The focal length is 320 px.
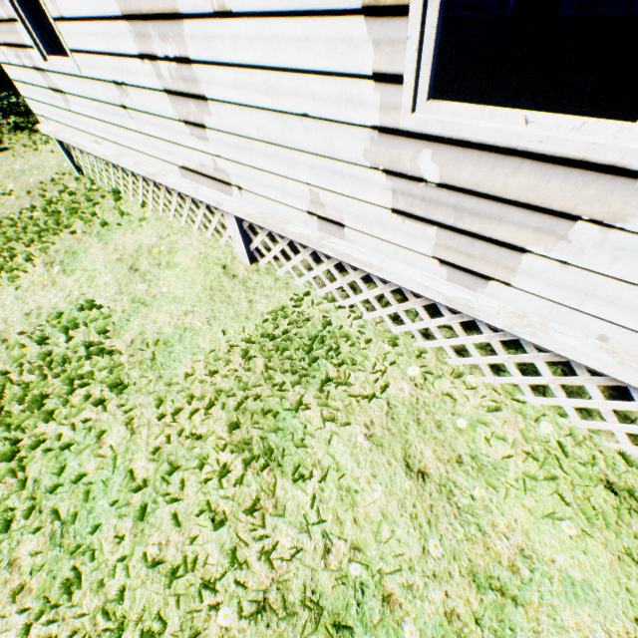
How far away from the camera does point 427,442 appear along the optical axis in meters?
2.38

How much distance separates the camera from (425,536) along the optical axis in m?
2.03

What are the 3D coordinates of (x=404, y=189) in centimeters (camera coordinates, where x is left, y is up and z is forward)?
(-51, 77, 191)

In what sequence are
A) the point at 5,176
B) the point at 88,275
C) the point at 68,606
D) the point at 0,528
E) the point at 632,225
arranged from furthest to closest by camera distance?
the point at 5,176
the point at 88,275
the point at 0,528
the point at 68,606
the point at 632,225

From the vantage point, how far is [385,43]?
4.89 ft

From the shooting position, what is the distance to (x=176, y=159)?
3430 millimetres

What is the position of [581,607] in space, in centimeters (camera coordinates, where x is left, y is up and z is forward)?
(-145, -160, 177)

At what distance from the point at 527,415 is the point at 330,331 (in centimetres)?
173

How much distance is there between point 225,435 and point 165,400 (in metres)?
0.70

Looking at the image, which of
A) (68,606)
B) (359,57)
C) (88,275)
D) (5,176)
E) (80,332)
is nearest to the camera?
(359,57)

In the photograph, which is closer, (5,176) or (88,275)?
(88,275)

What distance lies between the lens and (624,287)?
1.50m

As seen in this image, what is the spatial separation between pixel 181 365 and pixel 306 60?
2.58 metres

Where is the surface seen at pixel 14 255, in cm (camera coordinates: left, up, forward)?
(423, 88, 443)

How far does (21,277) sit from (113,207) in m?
1.72

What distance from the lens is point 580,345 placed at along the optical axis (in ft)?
5.68

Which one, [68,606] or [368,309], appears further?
[368,309]

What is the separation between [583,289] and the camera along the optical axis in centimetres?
162

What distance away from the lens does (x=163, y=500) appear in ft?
7.25

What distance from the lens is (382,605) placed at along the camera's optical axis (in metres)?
1.84

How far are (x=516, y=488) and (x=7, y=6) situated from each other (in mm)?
6988

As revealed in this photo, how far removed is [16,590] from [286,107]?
3.58 metres

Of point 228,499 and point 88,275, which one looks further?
point 88,275
